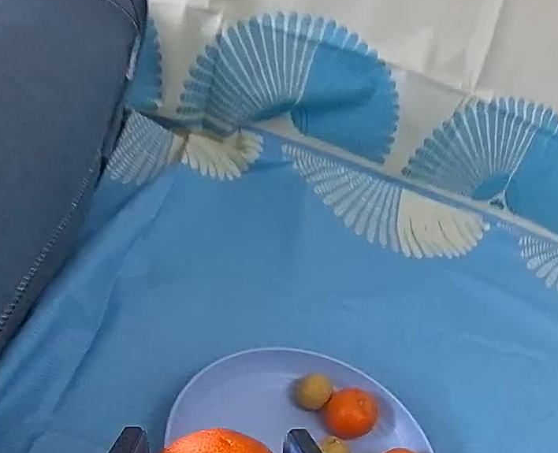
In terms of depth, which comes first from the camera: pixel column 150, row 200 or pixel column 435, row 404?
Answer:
I'd say pixel column 435, row 404.
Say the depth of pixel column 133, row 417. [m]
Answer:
Somewhere near 0.366 m.
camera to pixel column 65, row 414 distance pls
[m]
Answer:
Somewhere near 0.350 m.
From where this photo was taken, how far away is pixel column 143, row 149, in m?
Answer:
I'd estimate 0.616 m.
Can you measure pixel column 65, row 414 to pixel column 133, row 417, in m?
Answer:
I'd say 0.046 m.
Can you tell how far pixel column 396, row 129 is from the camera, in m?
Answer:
Approximately 0.684 m.
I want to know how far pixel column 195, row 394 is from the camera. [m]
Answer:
It's roughly 0.374 m from the lens.
